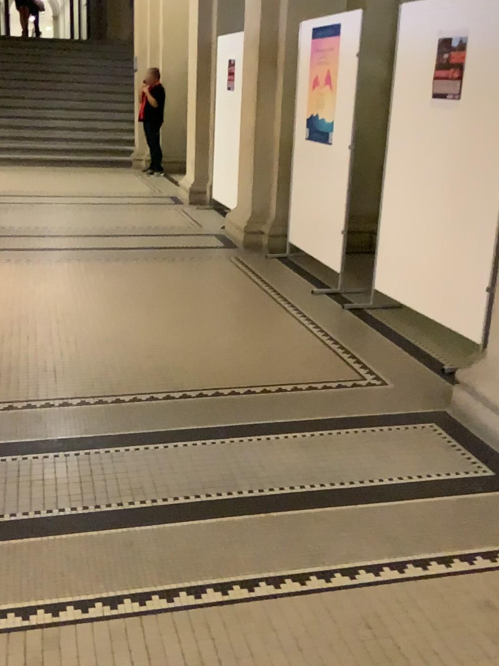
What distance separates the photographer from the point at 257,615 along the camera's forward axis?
2.17m

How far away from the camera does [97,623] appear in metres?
2.11

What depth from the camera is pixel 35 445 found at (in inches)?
122

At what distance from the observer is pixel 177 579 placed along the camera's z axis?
2298 mm

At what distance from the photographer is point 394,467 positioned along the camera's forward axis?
3.08 meters

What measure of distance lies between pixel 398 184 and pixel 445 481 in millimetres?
2420

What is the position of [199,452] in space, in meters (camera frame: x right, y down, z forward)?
(-0.20, 0.49, 3.14)

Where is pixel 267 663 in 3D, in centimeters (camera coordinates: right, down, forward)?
(5, 85, 201)

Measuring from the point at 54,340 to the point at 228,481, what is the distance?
177cm

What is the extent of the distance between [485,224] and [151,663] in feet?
9.46

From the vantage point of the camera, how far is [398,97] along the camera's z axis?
477cm

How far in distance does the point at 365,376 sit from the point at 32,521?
6.41 feet

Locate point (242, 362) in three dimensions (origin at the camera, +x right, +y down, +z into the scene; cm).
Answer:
(-4, 15, 409)

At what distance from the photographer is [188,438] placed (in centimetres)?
326

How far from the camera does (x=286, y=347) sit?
4.33 metres

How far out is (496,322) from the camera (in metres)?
3.38
